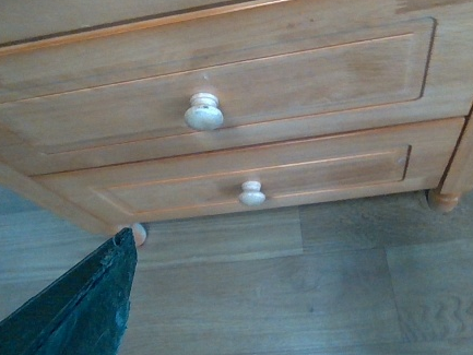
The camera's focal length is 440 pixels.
How far does the camera sit from the round knob at (204, 117)? I need it in cm. Answer: That's 27 cm.
Confirm or deny: the round knob at (204, 117) is wider than 1 cm. (yes/no) Answer: yes
